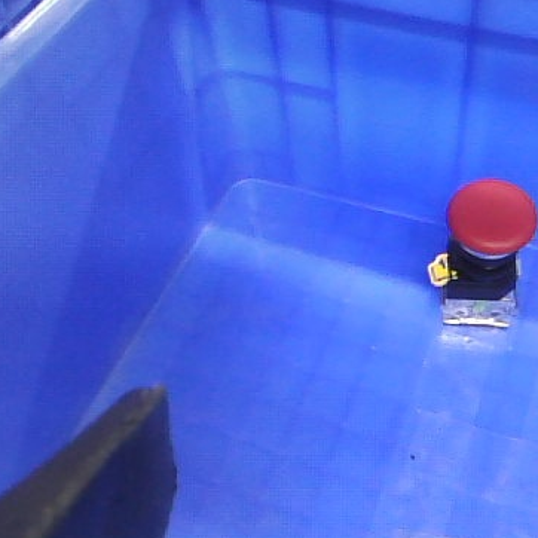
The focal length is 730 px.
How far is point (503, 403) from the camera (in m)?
0.335
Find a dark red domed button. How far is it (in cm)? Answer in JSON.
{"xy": [491, 213], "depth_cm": 31.1}
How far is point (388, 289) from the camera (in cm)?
37.6
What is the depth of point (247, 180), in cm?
42.3
